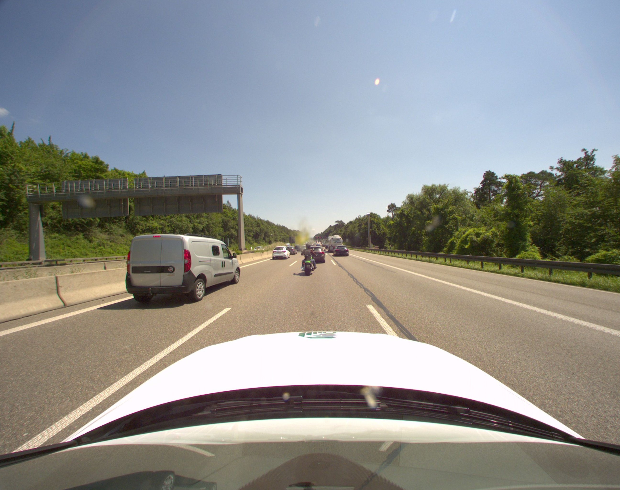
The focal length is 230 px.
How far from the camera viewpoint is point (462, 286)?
803cm

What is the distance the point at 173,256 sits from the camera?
5.67 metres

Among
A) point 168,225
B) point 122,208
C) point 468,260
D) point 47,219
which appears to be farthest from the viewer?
point 168,225

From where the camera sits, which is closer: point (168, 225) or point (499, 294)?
point (499, 294)

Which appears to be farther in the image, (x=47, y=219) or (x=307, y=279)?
(x=47, y=219)

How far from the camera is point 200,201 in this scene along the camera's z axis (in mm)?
24667

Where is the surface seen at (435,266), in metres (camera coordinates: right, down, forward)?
(7.92, 1.49, 15.18)

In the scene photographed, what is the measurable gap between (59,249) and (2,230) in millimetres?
4937

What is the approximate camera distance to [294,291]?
25.5ft

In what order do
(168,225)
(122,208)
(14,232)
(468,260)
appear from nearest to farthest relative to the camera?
(468,260) → (122,208) → (14,232) → (168,225)

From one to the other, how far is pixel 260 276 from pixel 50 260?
2864cm

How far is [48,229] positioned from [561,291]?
52.4 meters

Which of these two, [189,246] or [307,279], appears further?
[307,279]

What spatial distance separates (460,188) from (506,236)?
18.4 m

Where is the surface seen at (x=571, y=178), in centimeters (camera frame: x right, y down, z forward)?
(4395, -1103, 3960)

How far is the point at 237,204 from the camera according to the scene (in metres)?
23.3

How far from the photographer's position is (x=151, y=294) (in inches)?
214

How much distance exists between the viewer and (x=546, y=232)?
29.8 m

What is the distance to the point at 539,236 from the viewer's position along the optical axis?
3286 centimetres

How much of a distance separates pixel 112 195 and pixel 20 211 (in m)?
20.1

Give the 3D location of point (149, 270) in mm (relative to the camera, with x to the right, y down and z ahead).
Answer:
(-3962, 628, 5580)

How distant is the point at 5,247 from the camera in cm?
2549

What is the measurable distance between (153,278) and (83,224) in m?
45.2
